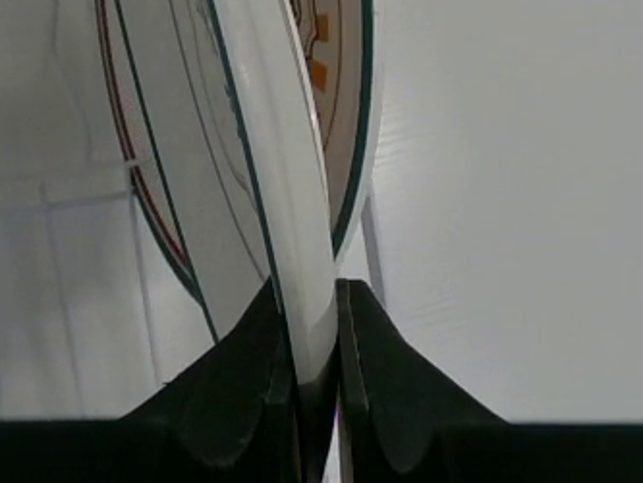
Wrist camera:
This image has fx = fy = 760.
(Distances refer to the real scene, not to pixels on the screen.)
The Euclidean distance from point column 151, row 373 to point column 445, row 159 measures 6.9 in.
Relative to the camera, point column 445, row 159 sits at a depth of 15.1 in.
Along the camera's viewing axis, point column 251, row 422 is 3.1 in out.
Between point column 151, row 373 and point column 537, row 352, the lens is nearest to point column 151, row 373.
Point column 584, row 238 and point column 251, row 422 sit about 14.6 in from each other.
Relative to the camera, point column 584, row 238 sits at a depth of 16.4 in.
